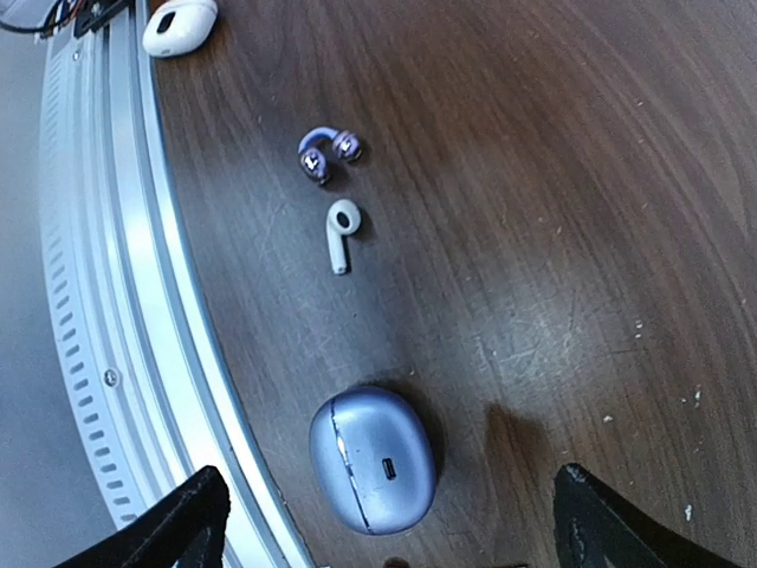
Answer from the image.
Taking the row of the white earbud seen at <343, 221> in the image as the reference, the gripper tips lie below it.
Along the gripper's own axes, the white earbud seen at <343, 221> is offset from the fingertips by 2.0 centimetres to the left, 4.2 centimetres up and 10.5 centimetres forward.
